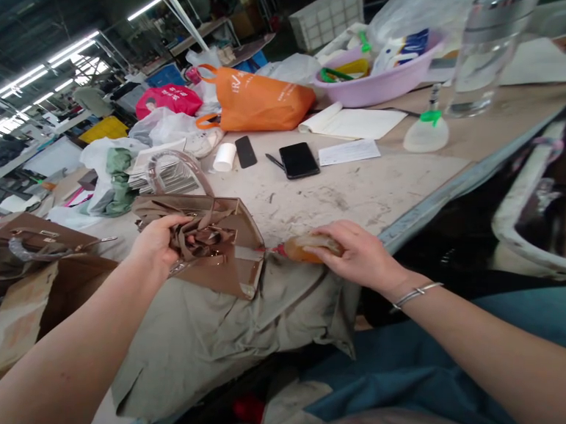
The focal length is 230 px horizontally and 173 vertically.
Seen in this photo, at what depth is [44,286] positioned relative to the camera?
405mm

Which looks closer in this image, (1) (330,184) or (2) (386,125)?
(1) (330,184)

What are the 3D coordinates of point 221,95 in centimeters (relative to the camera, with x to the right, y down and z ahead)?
(-20.1, -49.9, 69.8)

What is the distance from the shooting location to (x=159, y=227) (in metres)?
0.284

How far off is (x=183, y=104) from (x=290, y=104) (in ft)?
2.249

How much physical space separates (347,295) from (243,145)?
64.3 cm

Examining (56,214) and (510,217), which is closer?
(510,217)

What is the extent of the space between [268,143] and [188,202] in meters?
0.467

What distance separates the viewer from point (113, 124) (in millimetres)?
3149

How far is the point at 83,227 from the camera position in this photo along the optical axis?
0.725m

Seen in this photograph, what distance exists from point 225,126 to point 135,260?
2.446ft

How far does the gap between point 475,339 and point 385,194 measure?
293 mm

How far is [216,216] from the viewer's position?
0.311m

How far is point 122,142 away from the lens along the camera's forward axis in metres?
0.730

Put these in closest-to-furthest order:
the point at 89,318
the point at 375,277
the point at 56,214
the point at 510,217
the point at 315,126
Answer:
the point at 89,318, the point at 375,277, the point at 510,217, the point at 315,126, the point at 56,214

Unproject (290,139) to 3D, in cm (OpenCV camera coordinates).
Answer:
(1.7, -28.9, 69.1)

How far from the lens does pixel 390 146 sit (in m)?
0.547

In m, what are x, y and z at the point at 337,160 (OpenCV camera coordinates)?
(0.121, -0.162, 0.569)

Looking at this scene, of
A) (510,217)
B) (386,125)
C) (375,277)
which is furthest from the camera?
(386,125)

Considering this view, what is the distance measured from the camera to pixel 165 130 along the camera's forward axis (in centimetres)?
69.8

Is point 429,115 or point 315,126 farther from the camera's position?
point 315,126

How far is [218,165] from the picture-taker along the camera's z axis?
2.164 ft

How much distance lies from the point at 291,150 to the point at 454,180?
35.6 centimetres
